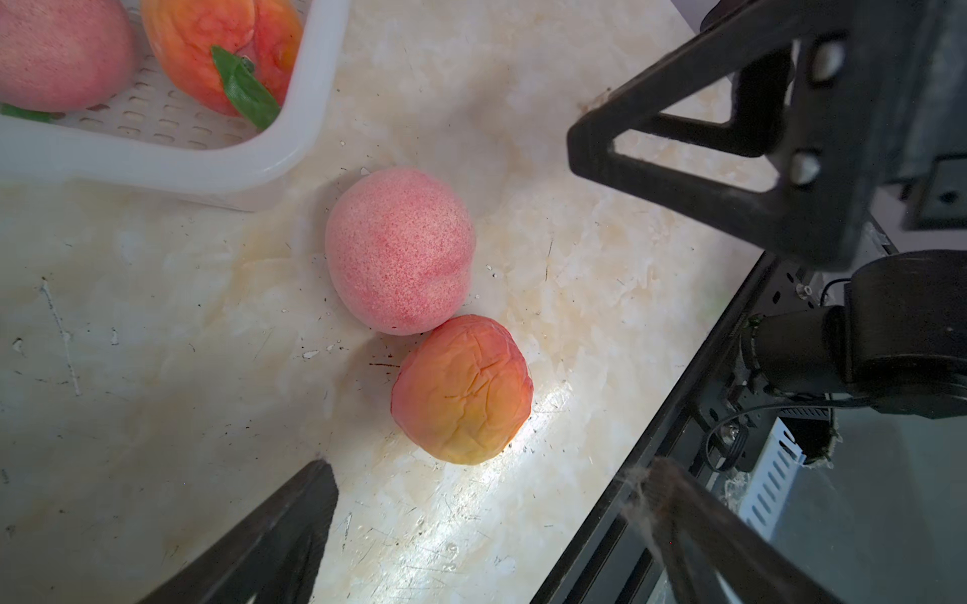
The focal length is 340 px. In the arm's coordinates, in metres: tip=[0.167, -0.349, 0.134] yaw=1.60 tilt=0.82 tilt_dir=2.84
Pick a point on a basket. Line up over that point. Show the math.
Basket: at (157, 167)
Spot straight below the gripper: (438, 450)
Gap right in the picture ≈ -0.100 m
Gap up in the picture ≈ 0.083 m
Picture right, in the arm's axes = (cos(yaw), sin(yaw)) = (cos(1.60), sin(1.60)) = (-0.029, 1.000)
Picture up, in the arm's axes = (-sin(yaw), cos(yaw)) = (-1.000, -0.029)
Move = gap right * picture right + gap up * picture up = -0.100 * (-0.029, 1.000) + 0.083 * (-1.000, -0.029) = (-0.080, -0.102) m
New position = tip + move = (0.167, -0.349) + (-0.080, -0.102) = (0.087, -0.451) m
Length of the move = sqrt((-0.080)^2 + (-0.102)^2) = 0.130 m
Lined up already (within 0.02 m)? 0.130 >= 0.02, so no
